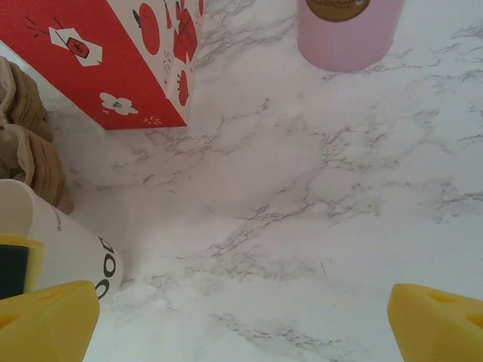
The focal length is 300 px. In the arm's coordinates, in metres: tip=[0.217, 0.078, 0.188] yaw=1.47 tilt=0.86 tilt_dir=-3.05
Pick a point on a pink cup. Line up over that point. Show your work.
Pink cup: pixel (346, 35)
Where the gripper would land: (287, 306)
Offset right in the image ≈ 0.072 m
Offset up in the image ≈ 0.234 m
Image right, in the arm's axes = (cos(yaw), sin(yaw)) = (cos(1.47), sin(1.47)) = (0.101, 0.995)
Image up, in the arm's axes = (-sin(yaw), cos(yaw)) = (-0.995, 0.101)
Move = offset right × image right + offset up × image up = 0.072 × (0.101, 0.995) + 0.234 × (-0.995, 0.101) = (-0.226, 0.095) m
New position = tip + move = (0.217, 0.078) + (-0.226, 0.095) = (-0.009, 0.173) m
Distance to move = √((-0.226)² + 0.095²) = 0.245 m
Lined up to begin with (within 0.02 m)? 0.245 ≥ 0.02, so no
